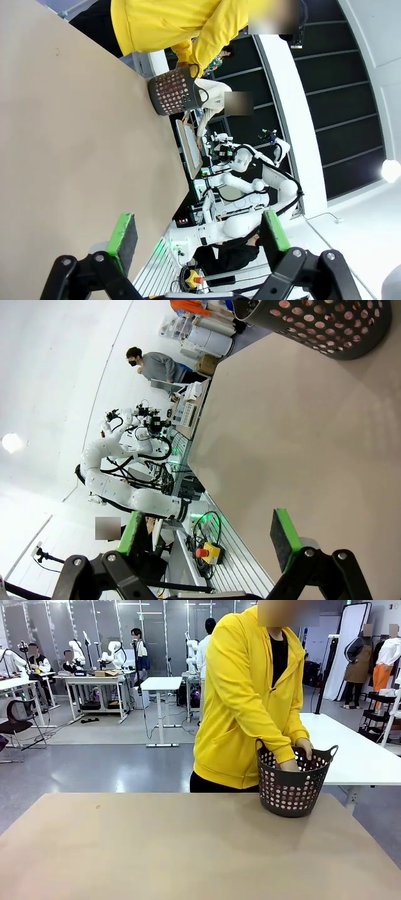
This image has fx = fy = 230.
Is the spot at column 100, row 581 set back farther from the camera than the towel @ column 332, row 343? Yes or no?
no
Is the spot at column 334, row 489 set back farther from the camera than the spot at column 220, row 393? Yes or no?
no
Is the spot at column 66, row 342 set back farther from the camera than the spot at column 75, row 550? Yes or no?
yes
